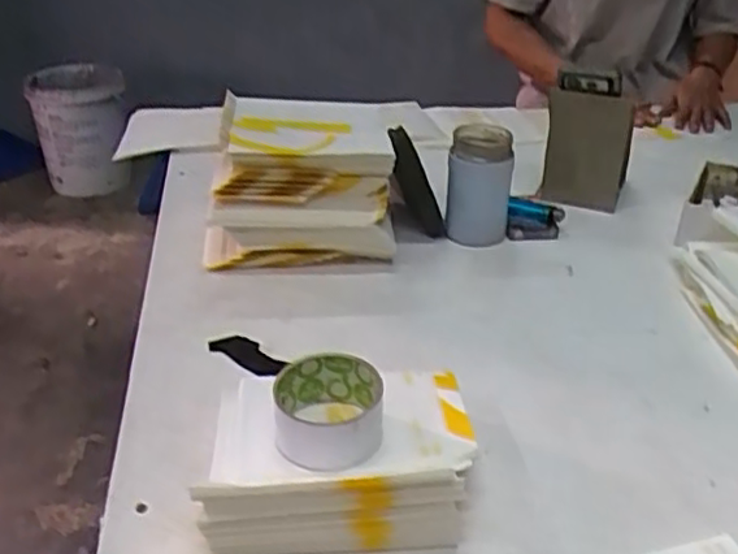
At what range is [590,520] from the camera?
0.58 meters

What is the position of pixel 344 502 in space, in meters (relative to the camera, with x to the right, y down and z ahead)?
(-0.016, 0.151, 0.525)

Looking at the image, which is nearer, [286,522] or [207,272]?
[286,522]

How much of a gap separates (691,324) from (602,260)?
7.36 inches

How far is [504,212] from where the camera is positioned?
1.04 meters

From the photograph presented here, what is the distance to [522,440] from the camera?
2.201ft

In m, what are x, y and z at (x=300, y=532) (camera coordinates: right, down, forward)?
(-0.047, 0.175, 0.538)

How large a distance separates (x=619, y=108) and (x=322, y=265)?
18.51 inches

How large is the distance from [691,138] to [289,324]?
3.027 feet

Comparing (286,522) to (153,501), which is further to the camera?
(153,501)

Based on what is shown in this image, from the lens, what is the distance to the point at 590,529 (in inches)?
22.65

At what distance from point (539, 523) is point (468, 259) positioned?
44.2cm

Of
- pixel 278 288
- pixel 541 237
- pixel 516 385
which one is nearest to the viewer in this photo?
pixel 516 385

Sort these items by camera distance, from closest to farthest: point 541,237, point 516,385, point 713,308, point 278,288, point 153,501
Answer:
point 153,501, point 516,385, point 713,308, point 278,288, point 541,237

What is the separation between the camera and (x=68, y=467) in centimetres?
172.6

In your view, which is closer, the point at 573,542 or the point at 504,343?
the point at 573,542

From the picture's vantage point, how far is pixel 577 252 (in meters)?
1.00

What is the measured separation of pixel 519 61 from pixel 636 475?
5.048 ft

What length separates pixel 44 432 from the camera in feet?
6.10

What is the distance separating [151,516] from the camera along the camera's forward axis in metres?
0.60

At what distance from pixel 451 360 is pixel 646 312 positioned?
0.23 m

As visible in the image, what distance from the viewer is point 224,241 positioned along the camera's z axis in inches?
37.87

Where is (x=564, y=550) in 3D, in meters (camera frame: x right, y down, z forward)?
(0.139, 0.195, 0.560)
